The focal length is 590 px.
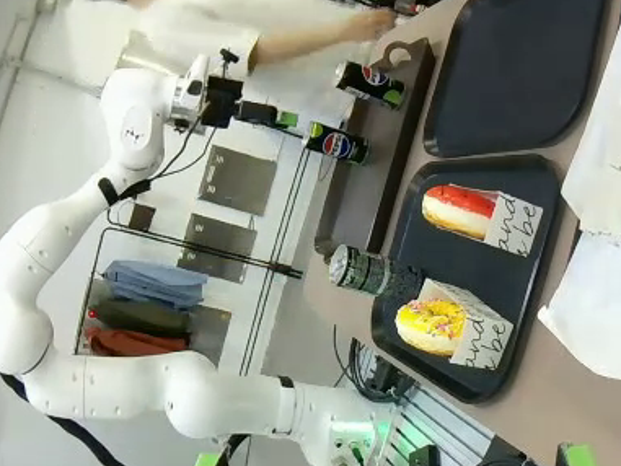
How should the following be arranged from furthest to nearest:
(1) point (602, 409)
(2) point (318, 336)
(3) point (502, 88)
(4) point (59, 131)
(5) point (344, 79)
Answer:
(4) point (59, 131)
(2) point (318, 336)
(5) point (344, 79)
(3) point (502, 88)
(1) point (602, 409)

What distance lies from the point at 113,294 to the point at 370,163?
3562 mm

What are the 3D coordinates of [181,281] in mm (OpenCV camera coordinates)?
(-946, 338, 4246)

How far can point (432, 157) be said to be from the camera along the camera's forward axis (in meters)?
0.820

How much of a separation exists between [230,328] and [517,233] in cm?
411.4

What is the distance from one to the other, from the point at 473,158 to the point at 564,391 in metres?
0.341

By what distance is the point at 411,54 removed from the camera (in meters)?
0.989

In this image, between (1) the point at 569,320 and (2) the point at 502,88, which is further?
(2) the point at 502,88

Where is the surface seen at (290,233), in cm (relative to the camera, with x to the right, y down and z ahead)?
(-15.4, 0.4, 459.1)

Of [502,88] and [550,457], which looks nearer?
[550,457]

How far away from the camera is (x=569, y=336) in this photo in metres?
0.425

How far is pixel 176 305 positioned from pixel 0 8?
8.543 ft

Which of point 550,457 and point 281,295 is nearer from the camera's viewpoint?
point 550,457

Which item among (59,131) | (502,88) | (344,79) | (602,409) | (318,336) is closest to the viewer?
(602,409)

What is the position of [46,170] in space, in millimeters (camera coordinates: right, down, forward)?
(-2060, -522, 4286)

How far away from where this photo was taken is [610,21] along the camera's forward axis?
517 mm

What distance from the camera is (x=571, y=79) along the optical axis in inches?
22.02

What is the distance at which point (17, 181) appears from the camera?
423.9 centimetres

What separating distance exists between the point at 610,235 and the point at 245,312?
4.230 m

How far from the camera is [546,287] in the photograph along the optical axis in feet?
1.690

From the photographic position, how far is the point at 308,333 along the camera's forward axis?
385.2 centimetres

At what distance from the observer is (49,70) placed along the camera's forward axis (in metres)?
4.251

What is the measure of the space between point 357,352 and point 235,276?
3453 millimetres
